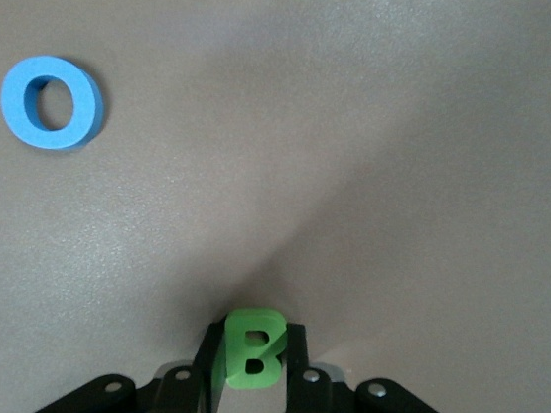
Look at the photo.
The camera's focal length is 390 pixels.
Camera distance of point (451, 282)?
6.2 in
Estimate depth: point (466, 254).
6.2 in
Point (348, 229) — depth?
6.1 in
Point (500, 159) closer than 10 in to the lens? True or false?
True
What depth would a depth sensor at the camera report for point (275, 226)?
6.0 in
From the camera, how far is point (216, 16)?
5.6 in
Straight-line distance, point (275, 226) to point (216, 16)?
3.2 in
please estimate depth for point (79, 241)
5.9 in
